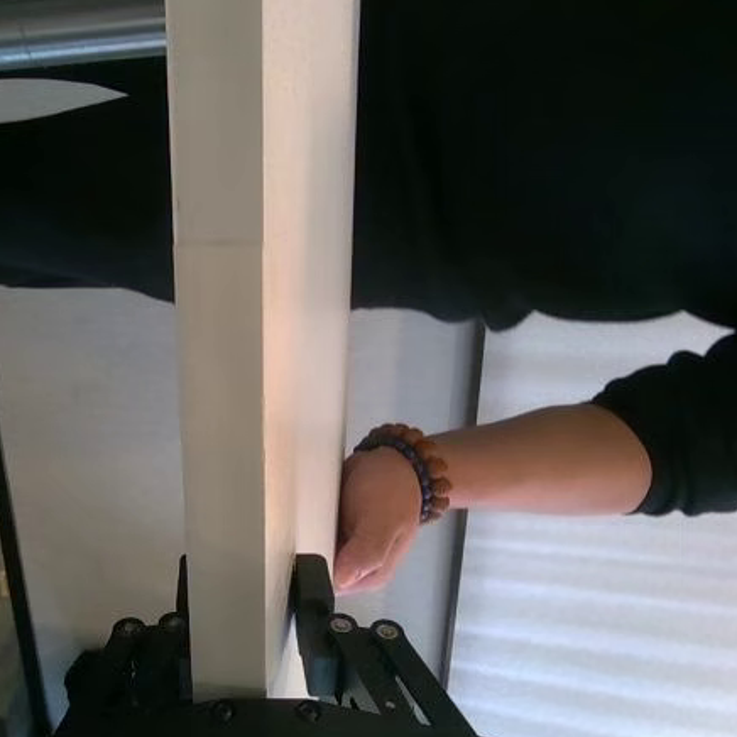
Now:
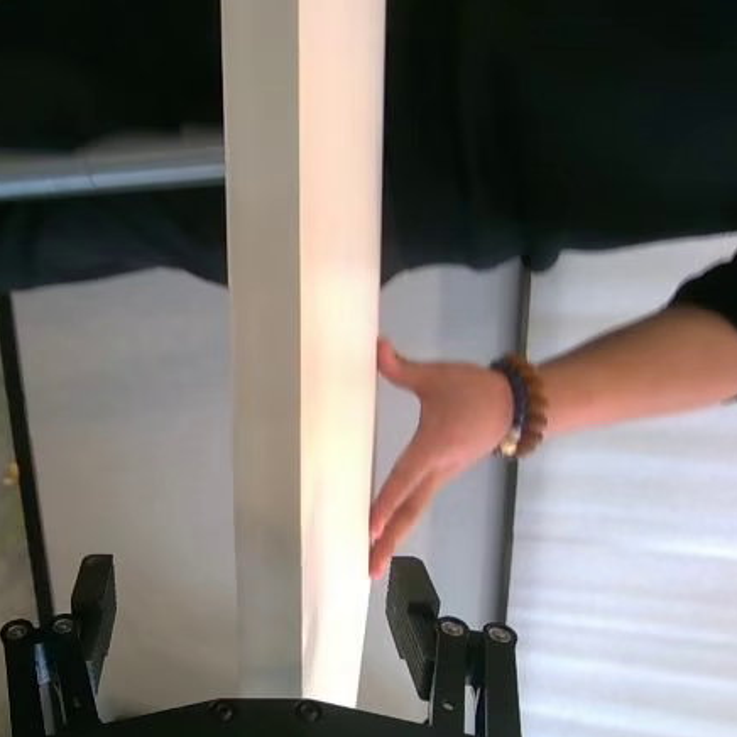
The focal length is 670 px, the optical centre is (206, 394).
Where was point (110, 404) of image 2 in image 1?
[71, 338]
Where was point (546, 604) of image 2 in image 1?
[502, 531]
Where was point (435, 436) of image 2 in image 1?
moved
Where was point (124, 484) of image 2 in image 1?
[86, 419]
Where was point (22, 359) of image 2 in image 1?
out of view
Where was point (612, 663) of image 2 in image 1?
[562, 586]
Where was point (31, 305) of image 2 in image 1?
out of view
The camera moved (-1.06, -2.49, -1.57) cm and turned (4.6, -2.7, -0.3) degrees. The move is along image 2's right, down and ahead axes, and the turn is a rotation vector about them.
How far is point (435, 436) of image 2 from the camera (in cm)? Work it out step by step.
In image 1: it moved, so can't triangulate
Depth ≈ 45.1 cm
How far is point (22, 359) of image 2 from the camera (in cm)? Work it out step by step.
In image 1: out of view, so can't triangulate
Depth ≈ 137.4 cm
